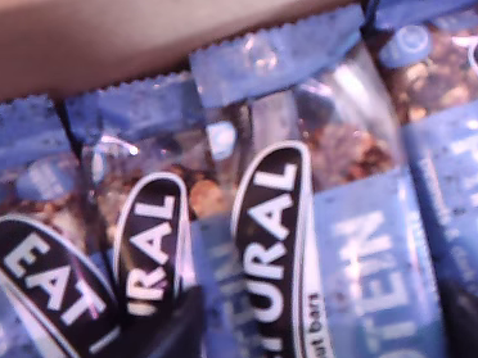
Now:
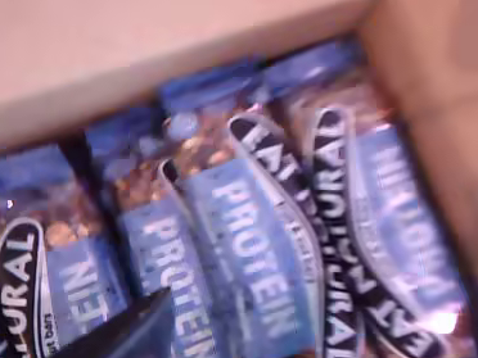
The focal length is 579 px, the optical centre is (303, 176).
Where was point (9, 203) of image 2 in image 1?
[133, 150]
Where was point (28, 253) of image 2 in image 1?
[165, 223]
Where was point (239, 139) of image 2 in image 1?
out of view
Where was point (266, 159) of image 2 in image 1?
out of view
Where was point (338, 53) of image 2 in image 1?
out of view
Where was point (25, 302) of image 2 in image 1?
[159, 294]
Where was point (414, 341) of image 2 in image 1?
out of view
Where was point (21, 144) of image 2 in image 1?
[159, 63]
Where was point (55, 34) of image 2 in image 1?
out of view
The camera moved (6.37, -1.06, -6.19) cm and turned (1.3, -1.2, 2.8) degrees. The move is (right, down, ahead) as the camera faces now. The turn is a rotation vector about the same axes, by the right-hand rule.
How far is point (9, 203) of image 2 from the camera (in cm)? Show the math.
Match in image 1: (133, 150)
Lens distortion: small
With the camera's turn undone = (133, 150) rotated by (-1.3, 1.2, -2.8) degrees = (145, 171)
Shift in x = 145 - 9 = 136 px
Pixels from centre = 145 - 303 = -158 px
Depth = (focal length * move right - pixels from centre * move ahead) / shift = (579 * 6.37 - (-158) * (-6.19)) / 136 = (3688.23 - 978.02) / 136 = 2710.21 / 136 = 19.9 cm
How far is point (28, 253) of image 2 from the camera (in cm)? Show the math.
Match in image 1: (165, 223)
Lens distortion: small
With the camera's turn undone = (165, 223) rotated by (-1.3, 1.2, -2.8) degrees = (180, 242)
Shift in x = 180 - 28 = 152 px
Pixels from centre = 180 - 303 = -123 px
Depth = (focal length * move right - pixels from centre * move ahead) / shift = (579 * 6.37 - (-123) * (-6.19)) / 152 = (3688.23 - 761.37) / 152 = 2926.86 / 152 = 19.3 cm
